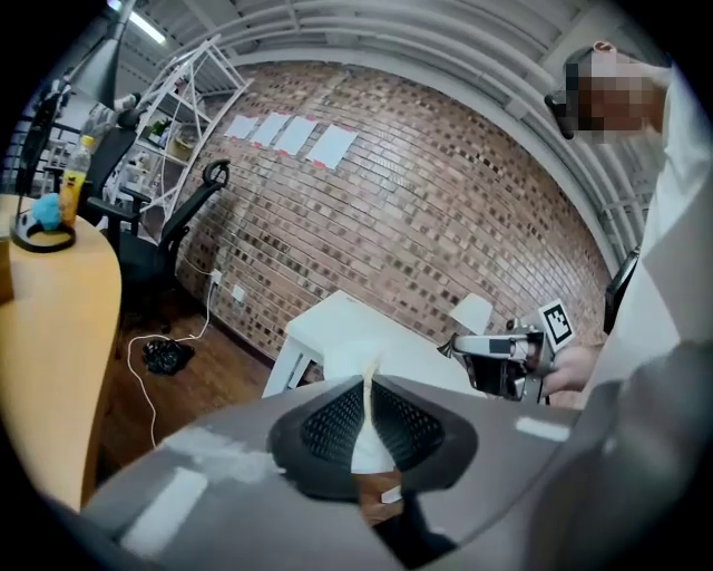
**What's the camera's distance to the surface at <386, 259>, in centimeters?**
Around 93.3cm

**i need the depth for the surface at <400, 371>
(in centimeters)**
Around 43.7cm

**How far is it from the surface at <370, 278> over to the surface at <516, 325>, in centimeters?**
Around 75.9cm

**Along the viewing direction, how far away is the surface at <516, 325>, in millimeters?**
Around 242mm

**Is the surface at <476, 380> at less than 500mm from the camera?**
Yes

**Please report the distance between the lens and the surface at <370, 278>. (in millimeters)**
Around 953mm

